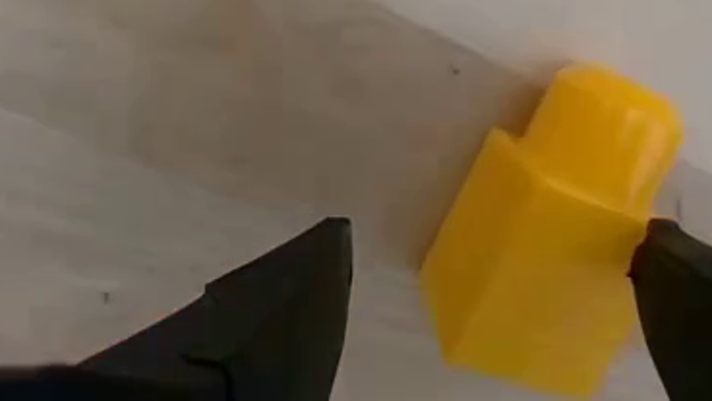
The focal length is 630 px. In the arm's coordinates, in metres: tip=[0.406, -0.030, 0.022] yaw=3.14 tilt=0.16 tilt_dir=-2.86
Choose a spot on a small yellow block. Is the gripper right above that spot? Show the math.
Small yellow block: pixel (554, 231)
Going straight down, the gripper lands at: (493, 226)
Error right in the image ≈ 0.010 m
Error up in the image ≈ 0.001 m
Image right, in the arm's axes = (cos(yaw), sin(yaw)) = (cos(3.14), sin(3.14)) = (-1.000, 0.002)
Image up, in the arm's axes = (-sin(yaw), cos(yaw)) = (-0.002, -1.000)
Move = error right × image right + error up × image up = 0.010 × (-1.000, 0.002) + 0.001 × (-0.002, -1.000) = (-0.010, -0.001) m
Target = tip + move = (0.406, -0.030) + (-0.010, -0.001) = (0.396, -0.031) m
Length of the move = √((-0.010)² + (-0.001)²) = 0.010 m
Lined up (within 0.02 m)? 0.010 < 0.02, so yes
